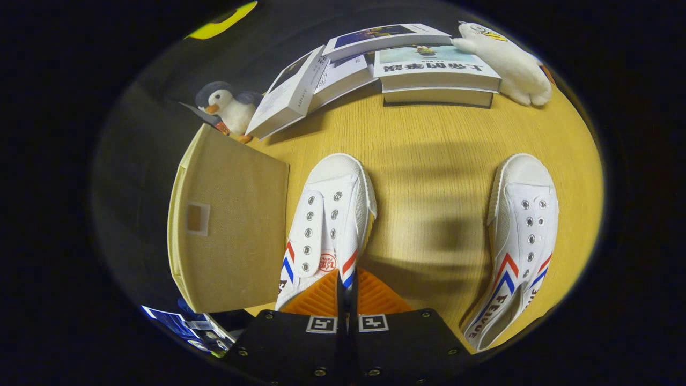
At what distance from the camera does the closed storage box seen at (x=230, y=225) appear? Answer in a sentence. The closed storage box seen at (x=230, y=225) has a depth from the camera of 18 cm.
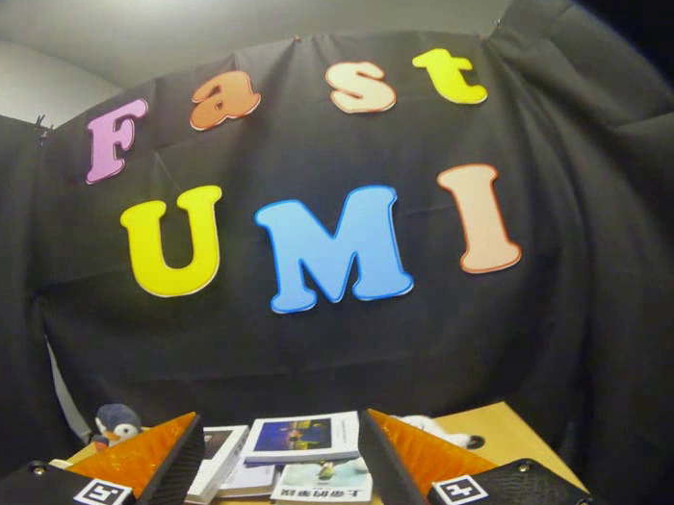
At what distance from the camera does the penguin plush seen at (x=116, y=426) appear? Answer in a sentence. The penguin plush seen at (x=116, y=426) has a depth from the camera of 41 cm.
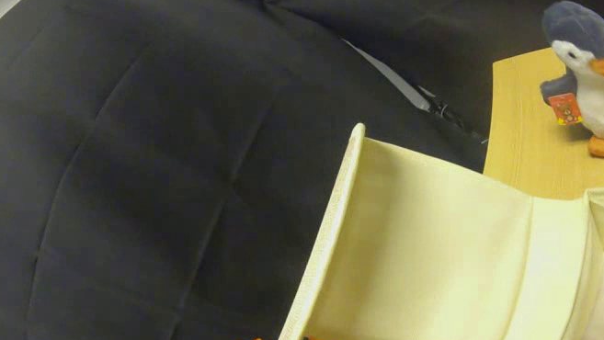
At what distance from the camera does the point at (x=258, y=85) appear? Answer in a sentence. The point at (x=258, y=85) has a depth from the camera of 66 cm.
